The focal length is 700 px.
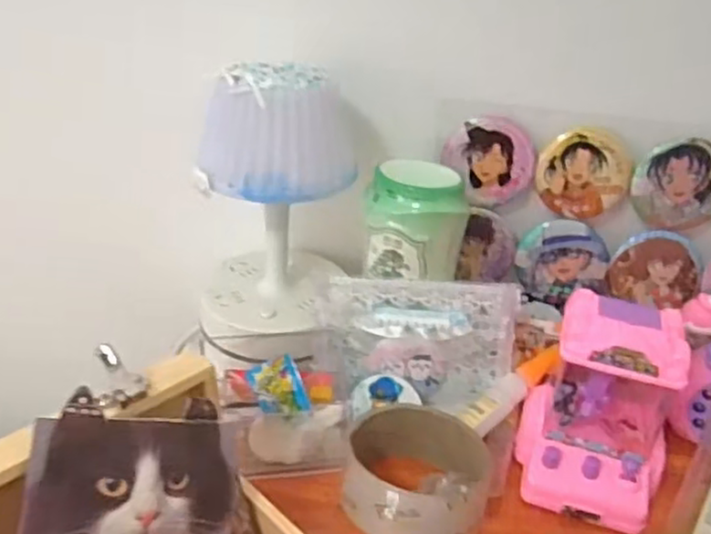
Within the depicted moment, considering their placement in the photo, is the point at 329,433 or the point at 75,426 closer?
the point at 75,426

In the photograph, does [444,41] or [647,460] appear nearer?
[647,460]

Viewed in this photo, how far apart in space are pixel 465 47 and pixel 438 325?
0.418m

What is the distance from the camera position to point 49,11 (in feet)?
2.509

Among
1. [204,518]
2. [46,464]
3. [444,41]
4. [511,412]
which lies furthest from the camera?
[444,41]

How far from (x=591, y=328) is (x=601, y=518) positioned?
0.417 feet

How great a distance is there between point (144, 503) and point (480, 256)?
0.342 m

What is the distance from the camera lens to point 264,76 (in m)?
0.469

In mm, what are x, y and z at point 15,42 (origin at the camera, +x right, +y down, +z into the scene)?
(-379, -250, 765)

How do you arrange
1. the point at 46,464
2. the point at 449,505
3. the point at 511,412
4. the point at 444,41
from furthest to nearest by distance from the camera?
the point at 444,41 → the point at 511,412 → the point at 449,505 → the point at 46,464

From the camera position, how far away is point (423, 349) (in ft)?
1.702

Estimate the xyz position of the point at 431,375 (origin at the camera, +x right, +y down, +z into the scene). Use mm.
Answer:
(58, 83, 536)

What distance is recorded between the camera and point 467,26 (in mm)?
801

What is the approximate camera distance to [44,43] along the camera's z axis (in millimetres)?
779

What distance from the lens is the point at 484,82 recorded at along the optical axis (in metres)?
0.792

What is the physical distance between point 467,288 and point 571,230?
11.3cm

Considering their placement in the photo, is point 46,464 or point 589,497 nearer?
point 46,464

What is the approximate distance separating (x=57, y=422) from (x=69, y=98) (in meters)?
0.578

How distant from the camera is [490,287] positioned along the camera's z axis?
0.511m

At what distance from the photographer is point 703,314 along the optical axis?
50.2 cm

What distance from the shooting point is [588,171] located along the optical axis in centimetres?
54.3

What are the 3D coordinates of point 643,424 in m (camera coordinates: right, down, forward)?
(0.200, 0.109, 0.489)

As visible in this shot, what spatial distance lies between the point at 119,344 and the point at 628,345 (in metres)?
0.668
